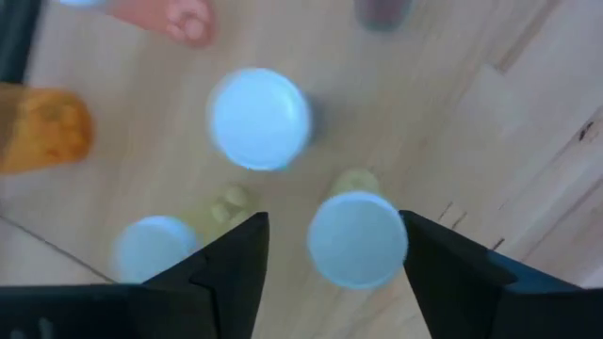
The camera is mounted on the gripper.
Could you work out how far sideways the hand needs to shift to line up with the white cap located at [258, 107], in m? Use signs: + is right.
-0.022
